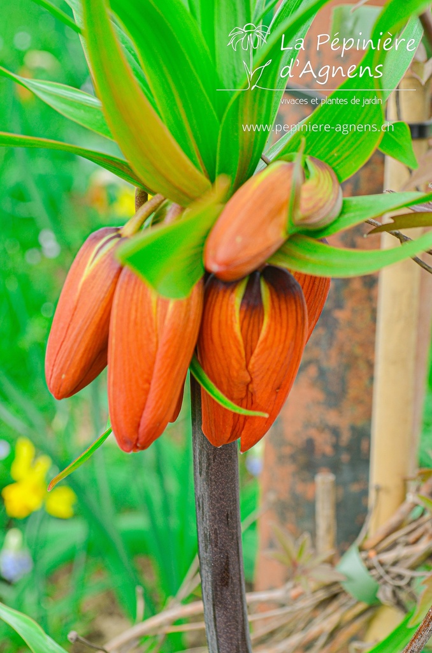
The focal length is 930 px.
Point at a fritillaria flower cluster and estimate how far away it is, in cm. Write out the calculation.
Pixel: (208, 321)
Endpoints: (56, 397), (341, 206)
Size in pixels = √((341 − 56)² + (397 − 206)²) = 343 px
True size ≈ 11.2 cm
Distance from the camera = focal length × true size / size in pixels = 930 × 11.2 / 343 = 30.4 cm
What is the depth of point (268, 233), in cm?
28.6
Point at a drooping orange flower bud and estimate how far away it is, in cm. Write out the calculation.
Pixel: (250, 351)
Endpoints: (234, 439), (266, 266)
Size in pixels = √((266 − 234)² + (439 − 266)²) = 176 px
True size ≈ 5.8 cm
Distance from the camera = focal length × true size / size in pixels = 930 × 5.8 / 176 = 30.6 cm
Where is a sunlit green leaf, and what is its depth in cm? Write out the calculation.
Pixel: (352, 110)
Endpoints: (320, 158), (413, 18)
Size in pixels = √((413 − 320)² + (158 − 18)²) = 168 px
True size ≈ 5.8 cm
Distance from the camera = focal length × true size / size in pixels = 930 × 5.8 / 168 = 32.1 cm
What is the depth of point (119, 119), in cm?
28.1
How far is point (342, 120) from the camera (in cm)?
31.9
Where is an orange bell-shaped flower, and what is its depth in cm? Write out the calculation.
Pixel: (148, 358)
Endpoints: (135, 451), (157, 294)
Size in pixels = √((157 − 135)² + (451 − 294)²) = 159 px
True size ≈ 5.1 cm
Distance from the camera = focal length × true size / size in pixels = 930 × 5.1 / 159 = 29.8 cm
